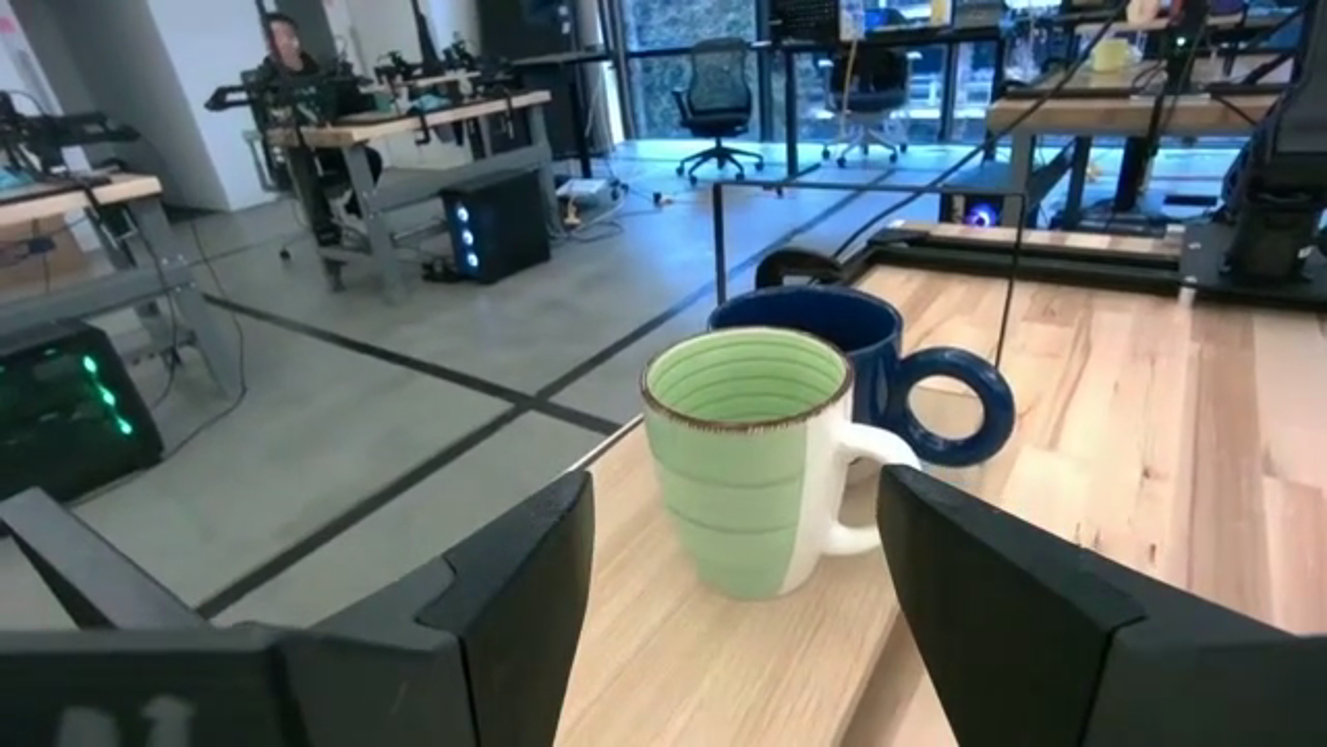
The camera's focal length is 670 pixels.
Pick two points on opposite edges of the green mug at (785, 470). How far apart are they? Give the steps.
Real size ~ 11.4 cm
Edge pixels: (713, 329), (828, 554)
Size in the image = sqrt((828 - 713)**2 + (554 - 329)**2) = 253 px
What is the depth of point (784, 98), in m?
5.021
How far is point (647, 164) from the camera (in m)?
5.599
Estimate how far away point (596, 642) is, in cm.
29.7
